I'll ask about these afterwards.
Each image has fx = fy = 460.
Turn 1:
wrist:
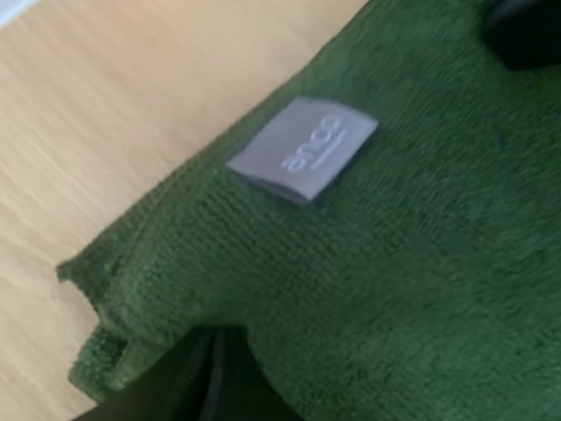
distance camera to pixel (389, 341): 119 millimetres
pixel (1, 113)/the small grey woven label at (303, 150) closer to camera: The small grey woven label at (303, 150)
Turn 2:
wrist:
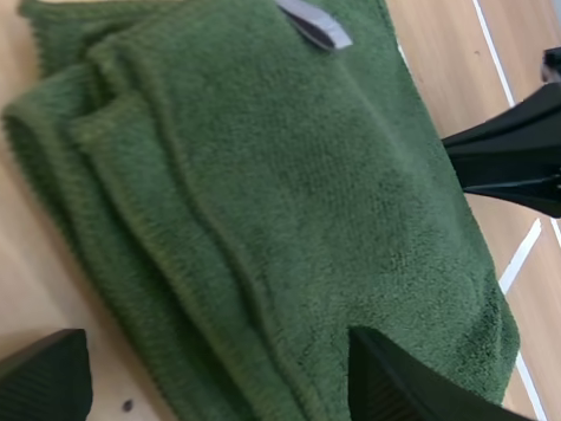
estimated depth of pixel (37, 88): 111 millimetres
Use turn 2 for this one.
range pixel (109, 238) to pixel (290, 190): 56 millimetres
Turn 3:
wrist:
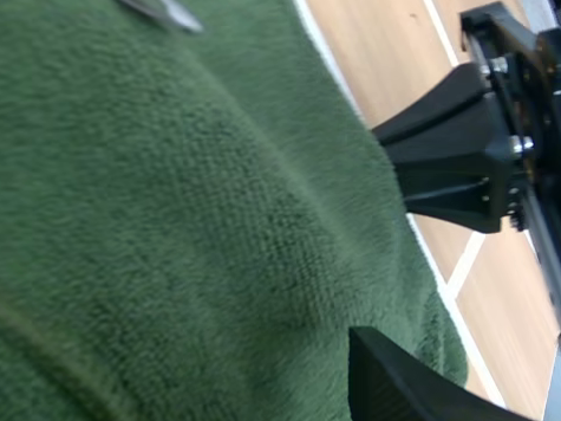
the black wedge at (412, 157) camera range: 172 millimetres
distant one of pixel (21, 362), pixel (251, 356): Pixel (251, 356)
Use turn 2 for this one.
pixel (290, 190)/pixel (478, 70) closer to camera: Pixel (290, 190)
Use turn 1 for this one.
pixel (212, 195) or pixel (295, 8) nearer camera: Pixel (212, 195)
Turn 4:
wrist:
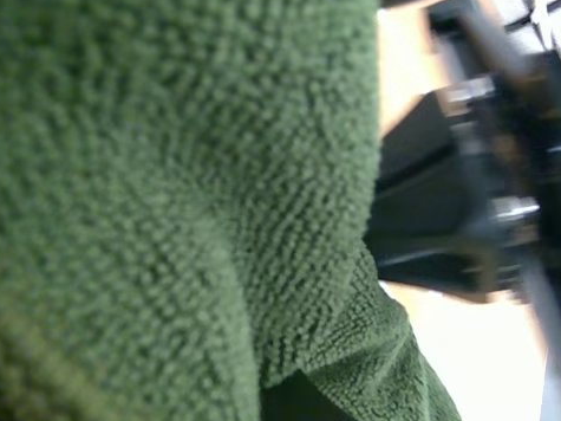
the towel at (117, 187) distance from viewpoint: 58 millimetres
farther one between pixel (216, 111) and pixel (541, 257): Pixel (541, 257)
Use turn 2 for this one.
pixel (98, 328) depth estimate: 121 millimetres
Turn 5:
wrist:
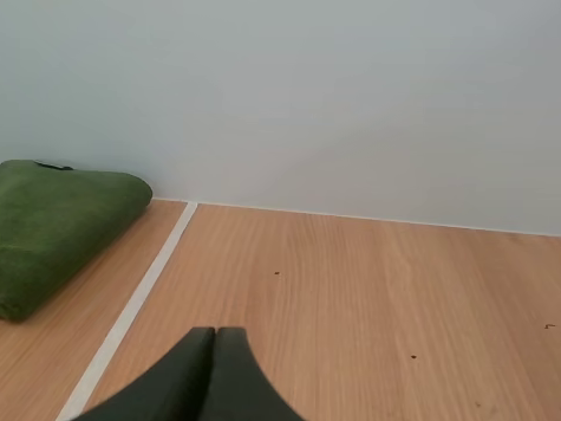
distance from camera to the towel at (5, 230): 362 millimetres
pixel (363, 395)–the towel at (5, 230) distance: 302 millimetres
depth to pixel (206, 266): 400 millimetres
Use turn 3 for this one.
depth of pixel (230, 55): 131 millimetres
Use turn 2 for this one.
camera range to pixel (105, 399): 118 millimetres
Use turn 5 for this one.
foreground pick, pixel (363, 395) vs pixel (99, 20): Pixel (363, 395)
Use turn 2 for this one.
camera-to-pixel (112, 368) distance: 121 millimetres
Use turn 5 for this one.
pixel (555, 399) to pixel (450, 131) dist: 246 millimetres
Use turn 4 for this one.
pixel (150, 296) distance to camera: 60 millimetres
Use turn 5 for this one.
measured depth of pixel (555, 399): 288 millimetres
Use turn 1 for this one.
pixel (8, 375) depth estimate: 134 millimetres
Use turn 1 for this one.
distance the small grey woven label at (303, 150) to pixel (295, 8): 89 millimetres
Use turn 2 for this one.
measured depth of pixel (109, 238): 113 millimetres
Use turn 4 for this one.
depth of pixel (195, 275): 63 millimetres
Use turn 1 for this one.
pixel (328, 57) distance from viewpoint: 139 millimetres
